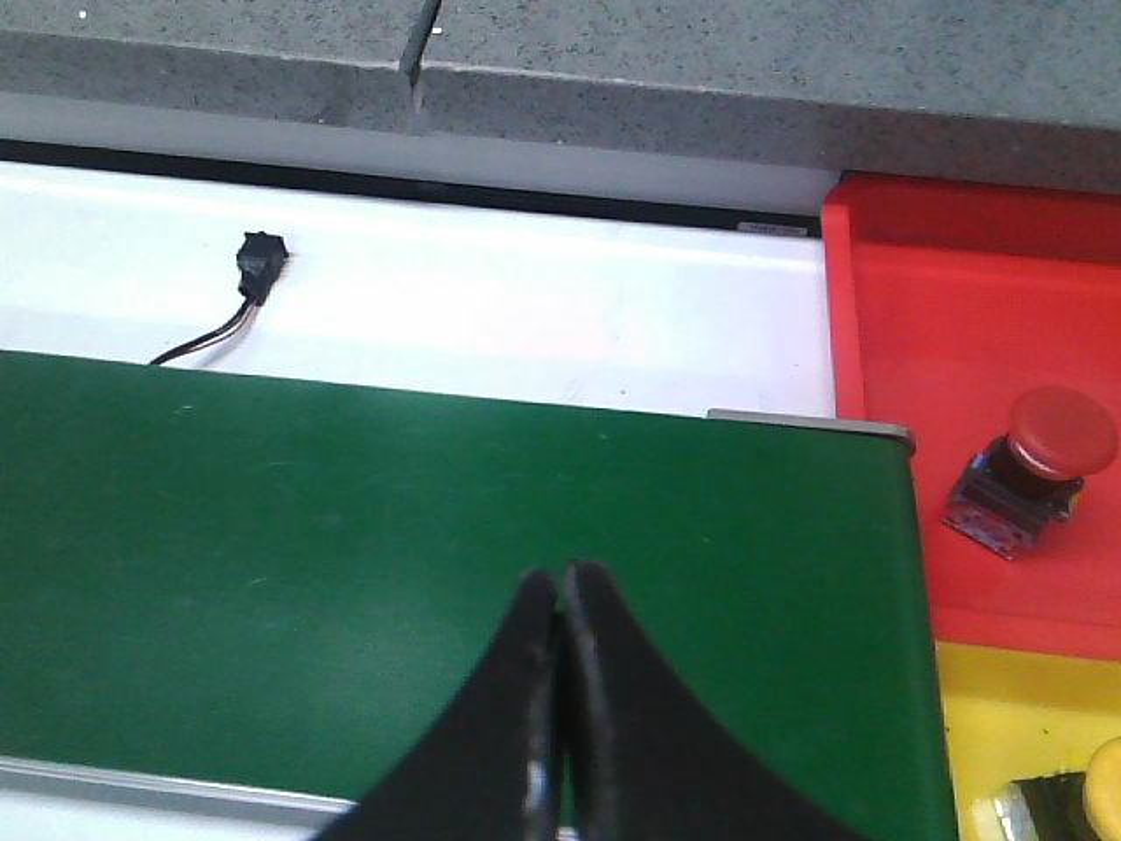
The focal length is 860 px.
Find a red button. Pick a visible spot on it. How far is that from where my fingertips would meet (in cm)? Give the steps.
Where the fingertips would meet: at (577, 637), depth ≈ 11.7 cm
Red button: at (1064, 433), depth ≈ 32.3 cm
Ahead = object depth − fingertip depth = 32.3 − 11.7 = 20.6 cm
Right of the fingertips ≈ 18.6 cm
Down from the fingertips ≈ -2.0 cm
Straight-line distance = √(ahead² + right² + down²) = √(20.6² + 18.6² + (-2.0)²) = 27.8 cm
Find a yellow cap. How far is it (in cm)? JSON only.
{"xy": [1104, 775], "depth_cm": 25.8}
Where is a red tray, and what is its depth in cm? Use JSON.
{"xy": [974, 296], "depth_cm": 46.1}
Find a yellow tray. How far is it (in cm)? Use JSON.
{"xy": [1029, 713], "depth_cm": 34.0}
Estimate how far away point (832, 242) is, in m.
0.443
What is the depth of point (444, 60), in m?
0.420
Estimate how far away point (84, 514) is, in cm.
31.0
